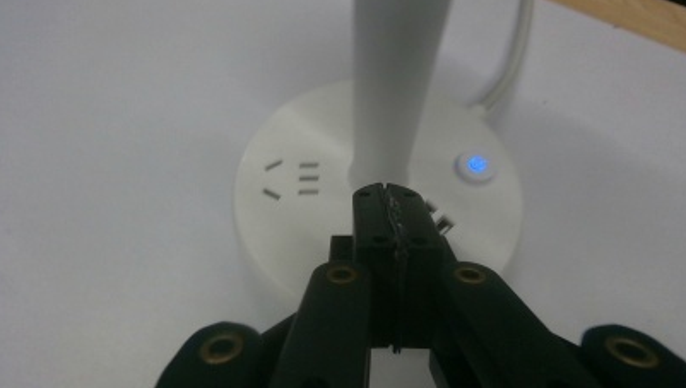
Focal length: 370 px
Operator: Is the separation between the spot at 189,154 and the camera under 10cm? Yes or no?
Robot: No.
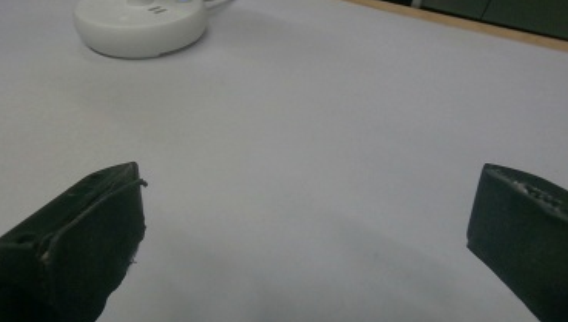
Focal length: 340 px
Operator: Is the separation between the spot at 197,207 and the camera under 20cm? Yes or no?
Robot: Yes.
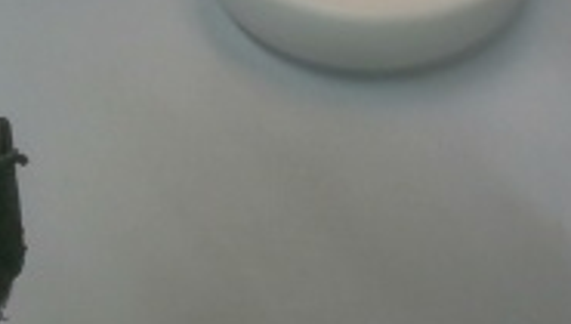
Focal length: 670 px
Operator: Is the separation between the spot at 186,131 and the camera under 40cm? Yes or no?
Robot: Yes.
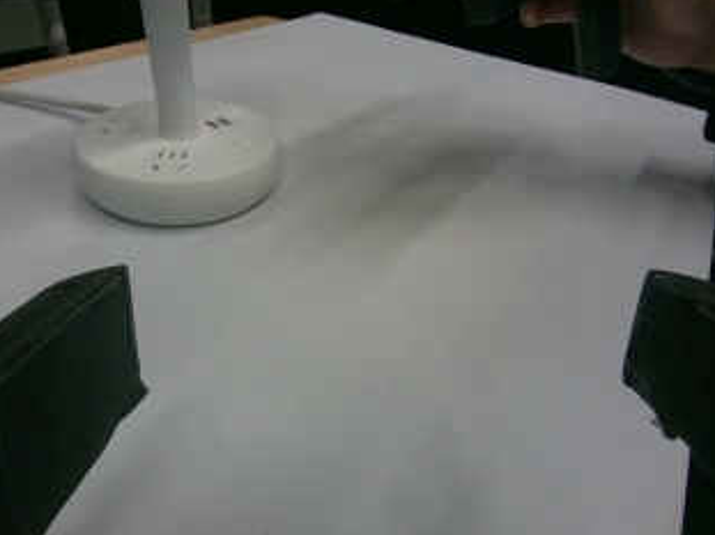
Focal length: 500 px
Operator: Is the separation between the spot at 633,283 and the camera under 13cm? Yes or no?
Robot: No.
